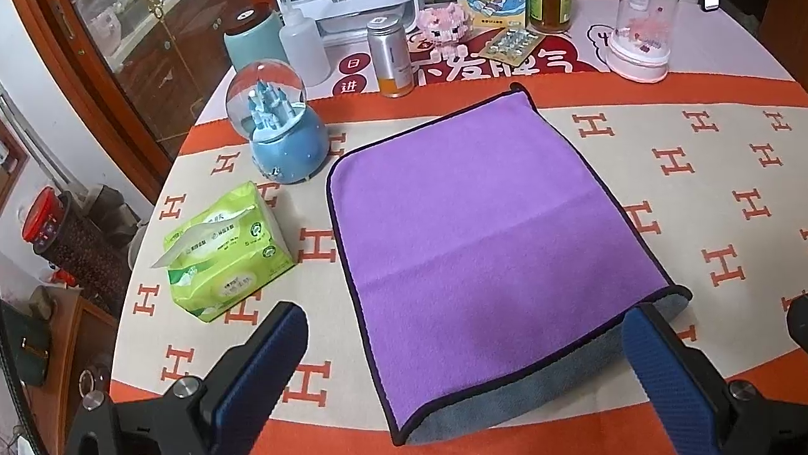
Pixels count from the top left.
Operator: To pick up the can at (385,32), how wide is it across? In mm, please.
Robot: The can at (385,32): about 50 millimeters.
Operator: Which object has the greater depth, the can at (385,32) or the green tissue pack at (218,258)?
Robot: The can.
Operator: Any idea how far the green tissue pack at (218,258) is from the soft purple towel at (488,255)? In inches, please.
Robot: Roughly 10.6 inches.
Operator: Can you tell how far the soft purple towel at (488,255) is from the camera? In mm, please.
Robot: Depth: 367 millimeters.
